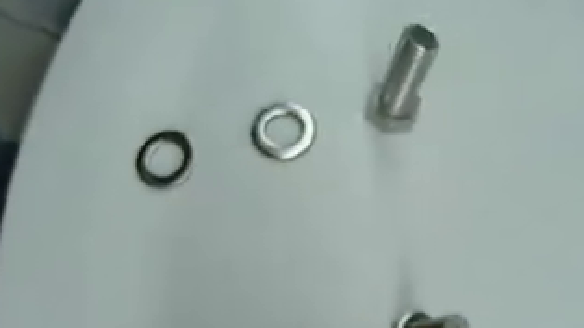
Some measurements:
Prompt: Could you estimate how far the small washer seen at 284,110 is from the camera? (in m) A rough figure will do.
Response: About 0.22 m.

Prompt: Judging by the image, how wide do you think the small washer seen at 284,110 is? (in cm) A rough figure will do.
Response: About 3 cm.

